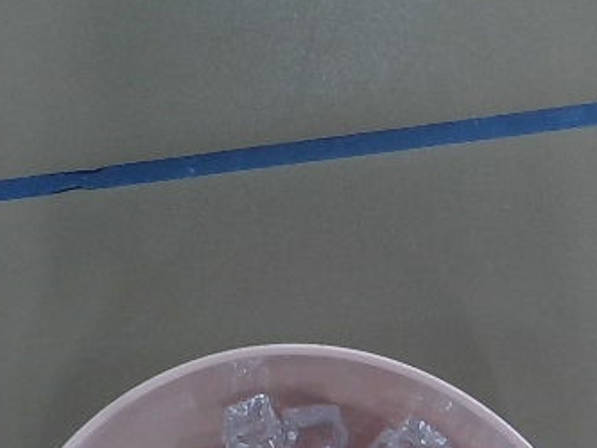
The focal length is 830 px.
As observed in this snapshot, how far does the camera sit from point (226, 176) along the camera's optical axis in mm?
376

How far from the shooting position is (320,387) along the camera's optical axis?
29.6 cm

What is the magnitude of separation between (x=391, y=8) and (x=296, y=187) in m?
0.09

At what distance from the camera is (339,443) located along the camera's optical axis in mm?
320

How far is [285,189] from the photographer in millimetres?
374

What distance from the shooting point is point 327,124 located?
0.38 meters

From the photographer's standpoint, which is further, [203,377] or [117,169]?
[117,169]

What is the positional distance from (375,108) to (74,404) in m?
0.19

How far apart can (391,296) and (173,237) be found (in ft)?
0.33

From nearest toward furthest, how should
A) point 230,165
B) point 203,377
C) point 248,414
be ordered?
point 203,377
point 248,414
point 230,165

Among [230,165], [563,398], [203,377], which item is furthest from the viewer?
[230,165]

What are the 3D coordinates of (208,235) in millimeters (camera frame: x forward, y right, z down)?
(372, -40, 5)

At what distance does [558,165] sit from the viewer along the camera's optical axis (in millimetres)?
369

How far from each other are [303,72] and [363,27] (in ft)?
0.11

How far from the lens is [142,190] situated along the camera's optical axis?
1.238 ft

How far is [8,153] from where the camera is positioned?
384mm

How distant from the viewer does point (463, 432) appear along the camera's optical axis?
27.9cm

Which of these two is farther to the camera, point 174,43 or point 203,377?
point 174,43

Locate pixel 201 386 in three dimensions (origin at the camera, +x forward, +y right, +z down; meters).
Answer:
(0.280, -0.033, 0.056)

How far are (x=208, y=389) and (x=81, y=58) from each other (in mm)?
185

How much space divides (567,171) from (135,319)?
20.2cm

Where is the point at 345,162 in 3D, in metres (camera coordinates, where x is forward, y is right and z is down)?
(0.374, 0.021, -0.028)

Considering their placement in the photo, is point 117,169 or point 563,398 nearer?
point 563,398
